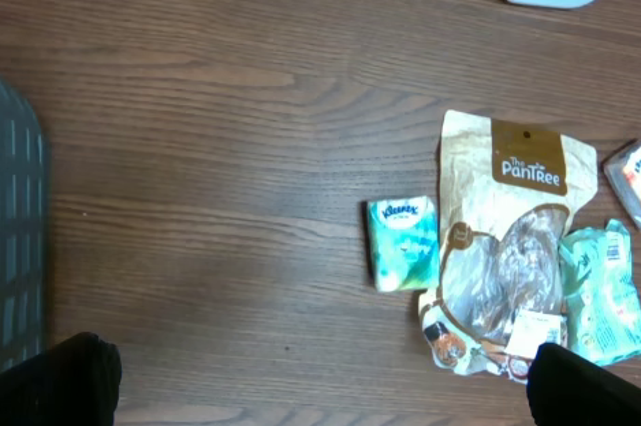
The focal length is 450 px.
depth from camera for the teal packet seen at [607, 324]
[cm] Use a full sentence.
Looking through the camera, the teal packet seen at [607, 324] is about 38.9 centimetres away.

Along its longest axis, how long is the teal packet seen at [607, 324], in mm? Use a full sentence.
The longest visible dimension of the teal packet seen at [607, 324] is 120 millimetres.

